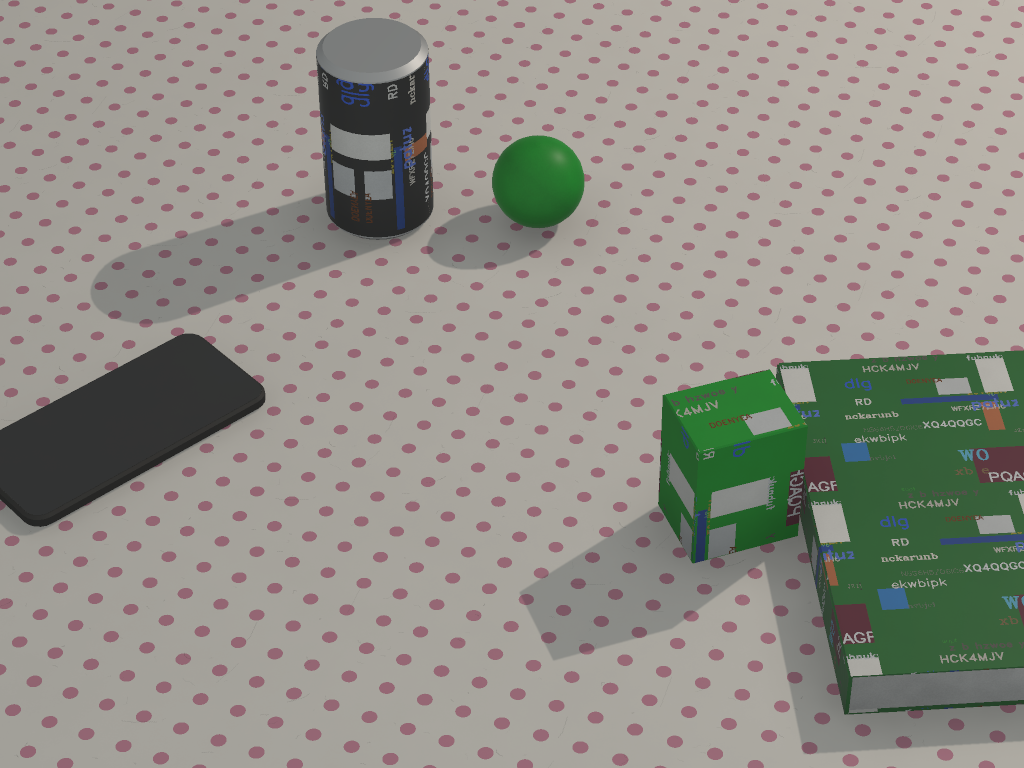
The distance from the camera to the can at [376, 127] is 1.50 m.
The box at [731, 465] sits 1.31 m from the camera.
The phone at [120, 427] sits 1.42 m from the camera.
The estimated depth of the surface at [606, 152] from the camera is 1.63 m.
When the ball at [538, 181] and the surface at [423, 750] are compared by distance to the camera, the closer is the surface at [423, 750].
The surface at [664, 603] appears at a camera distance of 1.33 m.
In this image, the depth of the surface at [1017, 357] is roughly 1.43 m.
